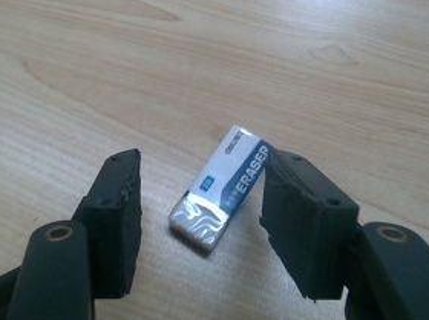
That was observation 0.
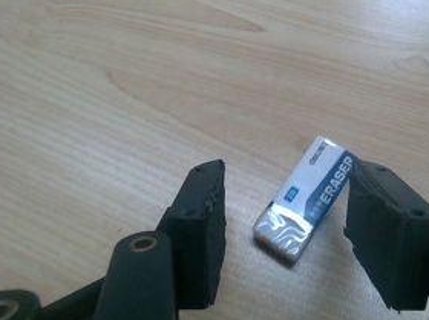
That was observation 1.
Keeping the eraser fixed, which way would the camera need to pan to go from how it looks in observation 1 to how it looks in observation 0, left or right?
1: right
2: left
1
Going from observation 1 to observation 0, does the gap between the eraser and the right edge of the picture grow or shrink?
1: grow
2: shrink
1
